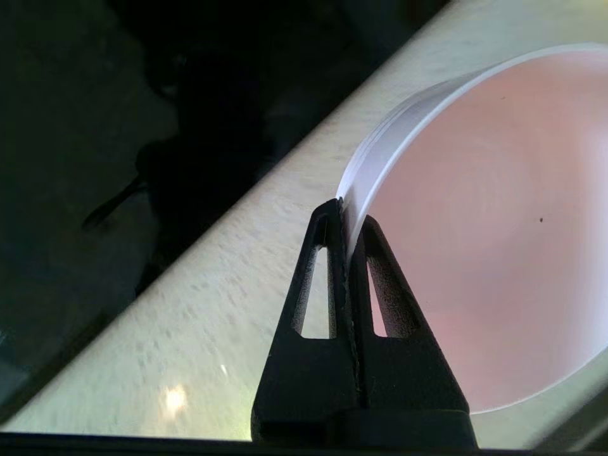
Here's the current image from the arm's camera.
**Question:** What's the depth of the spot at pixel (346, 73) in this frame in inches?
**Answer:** 6.9 inches

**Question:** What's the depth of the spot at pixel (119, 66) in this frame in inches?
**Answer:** 5.9 inches

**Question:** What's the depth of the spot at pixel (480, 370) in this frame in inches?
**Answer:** 6.8 inches

